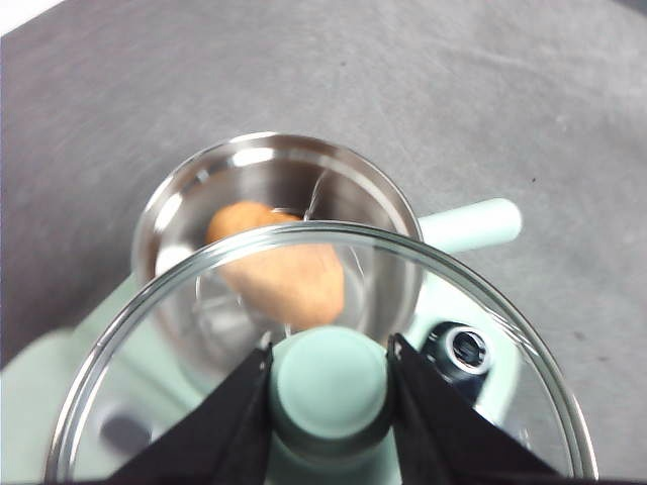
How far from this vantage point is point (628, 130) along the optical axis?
0.535 meters

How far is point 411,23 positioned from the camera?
57.2 cm

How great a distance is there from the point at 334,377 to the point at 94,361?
89 mm

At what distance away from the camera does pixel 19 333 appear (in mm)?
343

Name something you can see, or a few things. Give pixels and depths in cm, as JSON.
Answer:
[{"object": "orange-brown potato", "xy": [278, 267], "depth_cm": 18.6}, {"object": "pot", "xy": [274, 193], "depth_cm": 30.0}]

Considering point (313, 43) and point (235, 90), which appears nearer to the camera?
point (235, 90)

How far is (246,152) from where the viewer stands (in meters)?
0.281

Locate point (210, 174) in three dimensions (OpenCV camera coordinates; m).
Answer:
(-0.071, -0.041, 0.272)

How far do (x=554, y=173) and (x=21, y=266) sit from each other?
0.507 metres

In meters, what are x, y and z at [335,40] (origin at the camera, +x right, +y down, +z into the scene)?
(0.005, -0.237, 0.539)

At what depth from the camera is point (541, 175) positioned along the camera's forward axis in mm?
486

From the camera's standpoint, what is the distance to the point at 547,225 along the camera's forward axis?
45.7cm

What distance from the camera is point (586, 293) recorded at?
16.80 inches

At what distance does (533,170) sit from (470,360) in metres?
0.267

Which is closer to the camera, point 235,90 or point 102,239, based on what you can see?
point 102,239

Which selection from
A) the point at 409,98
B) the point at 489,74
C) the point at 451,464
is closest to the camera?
the point at 451,464

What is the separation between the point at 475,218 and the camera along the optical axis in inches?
11.90

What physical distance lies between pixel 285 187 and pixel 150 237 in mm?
94
